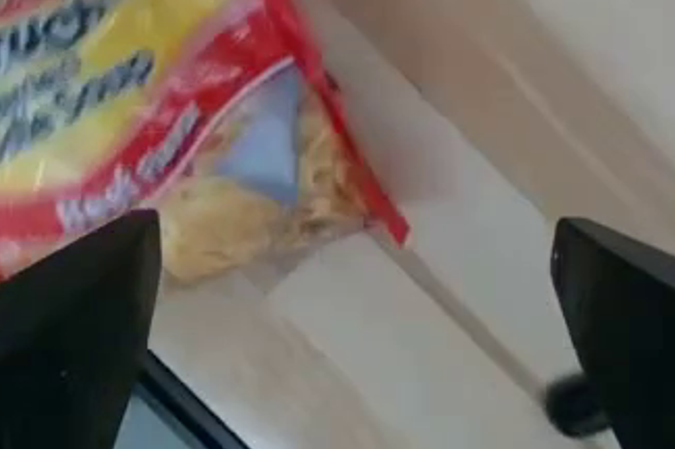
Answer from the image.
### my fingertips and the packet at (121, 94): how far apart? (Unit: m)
Approx. 0.091 metres

